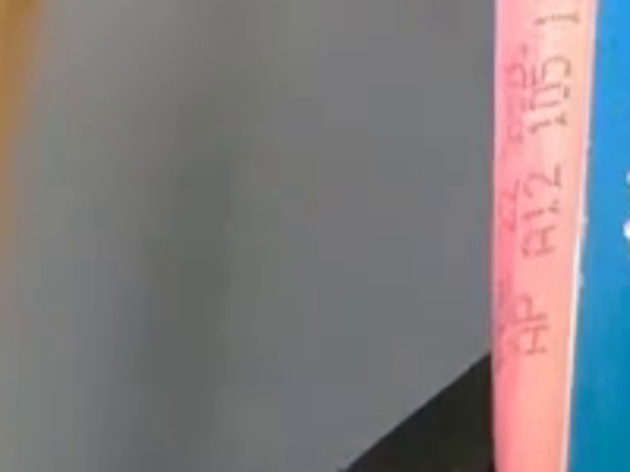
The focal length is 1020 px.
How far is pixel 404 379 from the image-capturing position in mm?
302

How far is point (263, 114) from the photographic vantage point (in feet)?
1.15

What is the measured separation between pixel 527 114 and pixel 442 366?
0.22m

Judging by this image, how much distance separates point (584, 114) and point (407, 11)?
273 mm

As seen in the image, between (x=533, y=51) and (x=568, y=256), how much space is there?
0.02 meters

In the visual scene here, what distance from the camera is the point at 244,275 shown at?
0.33m

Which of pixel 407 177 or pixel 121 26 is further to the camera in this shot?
pixel 121 26

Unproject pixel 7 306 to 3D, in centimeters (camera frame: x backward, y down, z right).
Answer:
(-35.7, 2.2, -9.3)

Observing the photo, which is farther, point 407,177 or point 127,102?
point 127,102

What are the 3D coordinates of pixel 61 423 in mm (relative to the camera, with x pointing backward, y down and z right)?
(-336, 56, -73)

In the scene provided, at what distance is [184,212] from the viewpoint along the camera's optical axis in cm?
34.6

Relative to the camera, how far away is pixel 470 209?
31.3cm

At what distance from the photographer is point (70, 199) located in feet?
1.19

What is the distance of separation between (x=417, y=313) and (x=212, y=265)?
2.70 inches

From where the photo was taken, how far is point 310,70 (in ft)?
1.15

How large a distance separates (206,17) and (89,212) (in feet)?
0.25

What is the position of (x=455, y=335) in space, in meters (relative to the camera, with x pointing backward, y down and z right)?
(-0.301, 0.029, 0.041)

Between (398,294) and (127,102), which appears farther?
(127,102)

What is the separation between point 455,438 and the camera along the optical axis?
0.264 feet

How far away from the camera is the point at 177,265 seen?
0.34 meters

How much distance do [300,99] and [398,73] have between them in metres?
0.03
